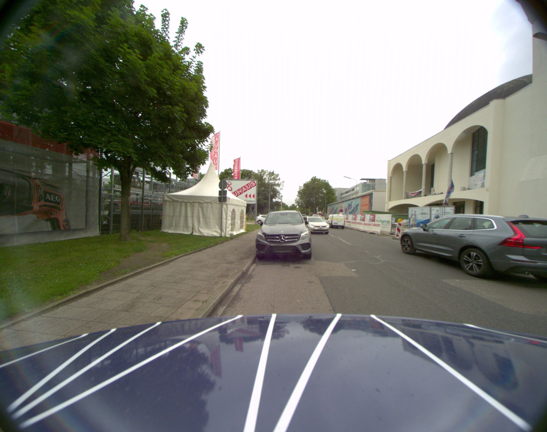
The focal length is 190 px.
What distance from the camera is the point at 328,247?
9.81 metres

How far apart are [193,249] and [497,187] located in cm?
2399

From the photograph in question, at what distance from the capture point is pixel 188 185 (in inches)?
635

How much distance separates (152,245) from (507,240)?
36.9 feet

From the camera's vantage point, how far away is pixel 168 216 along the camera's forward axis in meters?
11.4

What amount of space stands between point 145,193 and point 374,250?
524 inches

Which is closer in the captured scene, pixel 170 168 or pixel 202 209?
pixel 170 168

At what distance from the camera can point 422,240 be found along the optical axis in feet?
22.3

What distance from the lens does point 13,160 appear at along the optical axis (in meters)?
5.93

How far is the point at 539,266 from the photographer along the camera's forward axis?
12.2ft

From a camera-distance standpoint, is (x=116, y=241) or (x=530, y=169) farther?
(x=530, y=169)

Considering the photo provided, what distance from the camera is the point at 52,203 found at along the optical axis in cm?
695

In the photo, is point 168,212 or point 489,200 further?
point 489,200

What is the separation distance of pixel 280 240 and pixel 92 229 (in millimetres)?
8569

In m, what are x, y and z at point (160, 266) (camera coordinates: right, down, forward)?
(-3.20, 1.36, 5.40)

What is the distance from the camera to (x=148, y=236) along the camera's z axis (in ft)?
34.2

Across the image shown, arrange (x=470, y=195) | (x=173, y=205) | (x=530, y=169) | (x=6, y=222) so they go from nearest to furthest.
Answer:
(x=6, y=222) < (x=173, y=205) < (x=530, y=169) < (x=470, y=195)

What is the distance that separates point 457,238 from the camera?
5.54 metres

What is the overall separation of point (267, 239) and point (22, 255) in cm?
703

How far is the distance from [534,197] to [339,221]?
14264mm

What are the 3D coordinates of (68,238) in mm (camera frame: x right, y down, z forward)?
(-8094, 781, 7555)

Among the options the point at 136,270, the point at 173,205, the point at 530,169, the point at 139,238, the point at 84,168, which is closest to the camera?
the point at 136,270

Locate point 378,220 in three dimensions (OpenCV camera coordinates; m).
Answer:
(11.51, 0.27, 21.19)
